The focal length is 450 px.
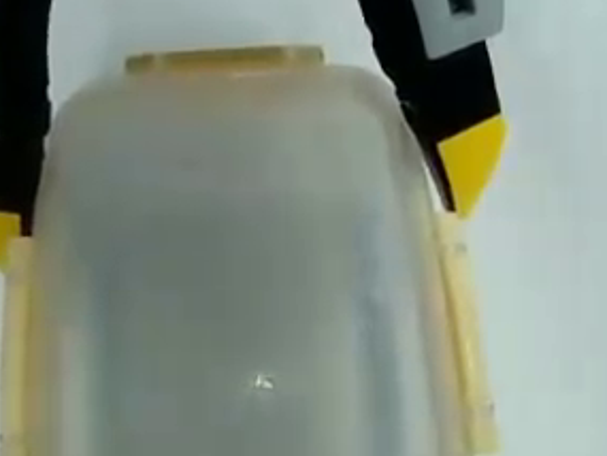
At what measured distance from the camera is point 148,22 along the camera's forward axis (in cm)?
23.7

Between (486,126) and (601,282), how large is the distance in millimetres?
157

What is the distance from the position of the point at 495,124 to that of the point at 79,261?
12.3cm

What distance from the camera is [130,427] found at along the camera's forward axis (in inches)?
4.45

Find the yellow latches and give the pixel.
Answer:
[469, 331]

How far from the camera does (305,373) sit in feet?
0.44

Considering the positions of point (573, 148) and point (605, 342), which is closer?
point (605, 342)

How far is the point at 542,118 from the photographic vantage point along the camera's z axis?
0.24 meters

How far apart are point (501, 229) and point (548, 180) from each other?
5.1cm

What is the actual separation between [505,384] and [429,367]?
0.06m

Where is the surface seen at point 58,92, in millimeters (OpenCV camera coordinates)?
(-129, -76, 210)

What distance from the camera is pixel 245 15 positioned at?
24.6 cm

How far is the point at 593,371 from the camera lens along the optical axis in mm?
182

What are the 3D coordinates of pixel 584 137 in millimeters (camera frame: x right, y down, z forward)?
(180, -61, 244)

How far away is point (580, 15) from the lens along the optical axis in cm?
31.4

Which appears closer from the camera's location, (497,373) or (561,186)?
(497,373)

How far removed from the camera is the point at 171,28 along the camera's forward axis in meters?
0.24

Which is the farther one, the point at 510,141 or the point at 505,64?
the point at 505,64
